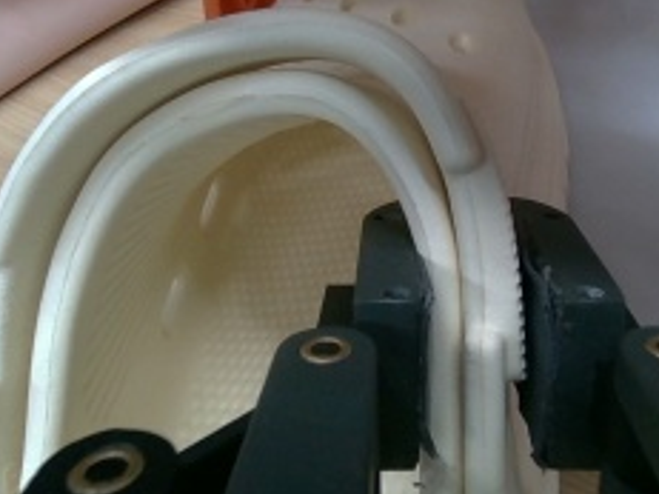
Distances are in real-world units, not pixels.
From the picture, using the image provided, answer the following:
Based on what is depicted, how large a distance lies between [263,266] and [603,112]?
118mm

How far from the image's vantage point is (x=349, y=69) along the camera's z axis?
94mm

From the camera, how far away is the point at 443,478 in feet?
0.26

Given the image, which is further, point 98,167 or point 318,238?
point 318,238

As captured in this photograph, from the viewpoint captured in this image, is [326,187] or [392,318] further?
[326,187]

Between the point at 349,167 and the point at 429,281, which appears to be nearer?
the point at 429,281

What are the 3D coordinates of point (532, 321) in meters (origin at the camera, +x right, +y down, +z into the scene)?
(0.027, 0.010, 0.081)

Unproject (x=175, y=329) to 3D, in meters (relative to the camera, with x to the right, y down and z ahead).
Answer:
(-0.039, 0.021, 0.168)

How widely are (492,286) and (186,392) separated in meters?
0.11

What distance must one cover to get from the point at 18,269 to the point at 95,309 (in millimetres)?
18

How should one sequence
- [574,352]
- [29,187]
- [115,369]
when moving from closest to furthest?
[574,352]
[29,187]
[115,369]

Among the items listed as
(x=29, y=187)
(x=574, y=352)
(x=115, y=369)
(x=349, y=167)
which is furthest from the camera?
(x=349, y=167)

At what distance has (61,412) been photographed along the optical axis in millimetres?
116

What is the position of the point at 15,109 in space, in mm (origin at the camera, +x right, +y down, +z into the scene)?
(-152, -68, 324)

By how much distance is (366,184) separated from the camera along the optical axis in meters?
0.16

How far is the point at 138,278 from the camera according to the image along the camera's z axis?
138 mm

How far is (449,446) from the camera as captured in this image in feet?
0.27

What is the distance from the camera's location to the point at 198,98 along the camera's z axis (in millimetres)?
100

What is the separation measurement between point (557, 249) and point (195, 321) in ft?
0.36

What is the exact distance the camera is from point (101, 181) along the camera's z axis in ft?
0.35

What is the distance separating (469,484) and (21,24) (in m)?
0.31

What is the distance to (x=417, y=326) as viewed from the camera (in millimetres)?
77

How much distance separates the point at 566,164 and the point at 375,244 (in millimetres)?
114
